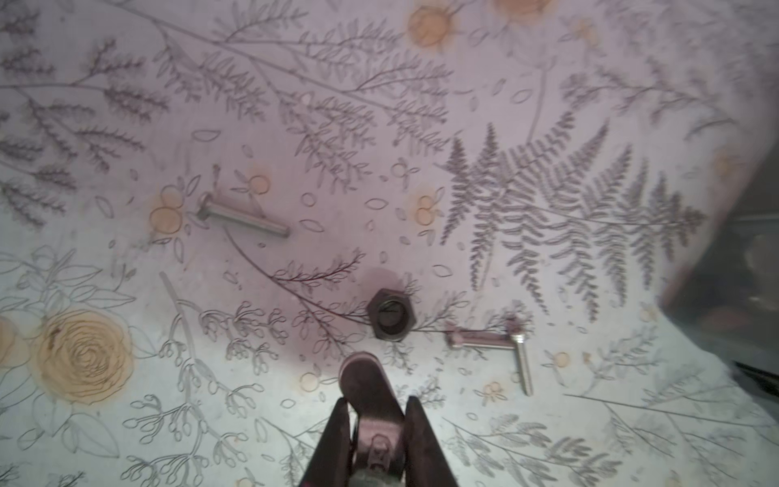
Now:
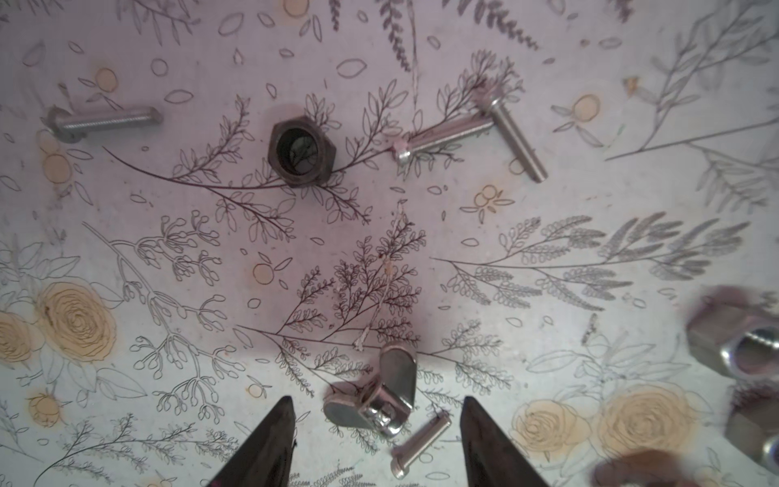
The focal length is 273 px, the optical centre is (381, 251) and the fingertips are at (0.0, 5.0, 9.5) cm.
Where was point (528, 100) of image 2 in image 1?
[533, 340]
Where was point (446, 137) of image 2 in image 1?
[487, 345]
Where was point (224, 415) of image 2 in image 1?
out of view
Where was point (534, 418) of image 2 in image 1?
out of view
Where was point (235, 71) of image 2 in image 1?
[364, 232]
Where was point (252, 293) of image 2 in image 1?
[291, 394]
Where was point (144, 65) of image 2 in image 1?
[297, 192]
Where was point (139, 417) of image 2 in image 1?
[92, 479]
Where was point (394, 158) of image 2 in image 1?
[447, 340]
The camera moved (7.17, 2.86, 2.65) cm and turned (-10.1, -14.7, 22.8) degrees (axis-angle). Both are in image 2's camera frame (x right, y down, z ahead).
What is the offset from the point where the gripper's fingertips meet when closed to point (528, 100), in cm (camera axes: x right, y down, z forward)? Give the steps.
Same point in image 1: (533, 340)
Lens distortion: small
Corrected for the turn = (533, 340) rotated by (10.1, 14.7, -22.8) degrees = (655, 211)
Shift in x = 655 - 528 = 127 px
Pixels from centre = 655 - 381 = 274 px
Depth = (focal length * move right - pixels from centre * move ahead) / shift = (273 * 7.17 - 274 * 2.65) / 127 = (1957.41 - 726.1) / 127 = 1231.31 / 127 = 9.7 cm
Right of the camera ~ 5.2 cm
Down from the camera ~ -5.1 cm
Offset = (right, down, depth) - fingertips = (5.2, -5.1, 9.7) - (0.0, 5.0, 9.5) = (5.2, -10.1, 0.2) cm
Between the fingers? no
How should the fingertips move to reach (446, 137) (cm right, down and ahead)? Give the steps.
Same point in image 1: (487, 345)
Lens distortion: small
Corrected for the turn = (487, 345) rotated by (10.1, 14.7, -22.8) degrees = (596, 237)
Shift in x = 596 - 446 = 150 px
Pixels from centre = 596 - 381 = 215 px
Depth = (focal length * move right - pixels from centre * move ahead) / shift = (273 * 7.17 - 215 * 2.65) / 150 = (1957.41 - 569.75) / 150 = 1387.66 / 150 = 9.3 cm
Right of the camera ~ 2.2 cm
Down from the camera ~ -3.6 cm
Offset = (right, down, depth) - fingertips = (2.2, -3.6, 9.3) - (0.0, 5.0, 9.5) = (2.2, -8.6, -0.2) cm
Between the fingers? no
